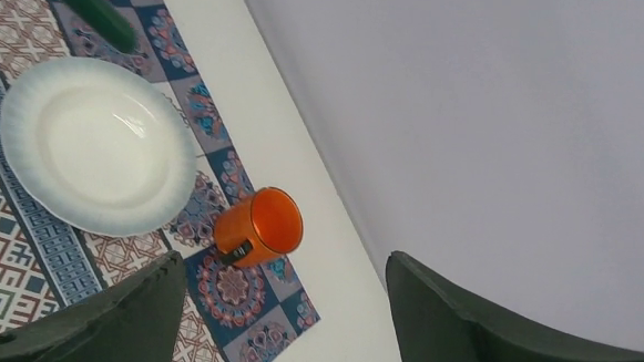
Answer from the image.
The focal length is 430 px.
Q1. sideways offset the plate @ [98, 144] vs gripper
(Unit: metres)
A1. For the plate @ [98, 144]: 0.217m left.

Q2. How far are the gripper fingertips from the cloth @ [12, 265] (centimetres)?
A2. Something like 35.7cm.

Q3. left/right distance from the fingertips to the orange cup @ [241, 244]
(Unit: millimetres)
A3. Close to 57mm left.

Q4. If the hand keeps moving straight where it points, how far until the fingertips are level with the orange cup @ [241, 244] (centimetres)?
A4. Looks like 20.6cm.

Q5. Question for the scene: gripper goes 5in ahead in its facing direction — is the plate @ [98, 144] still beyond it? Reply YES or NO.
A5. YES

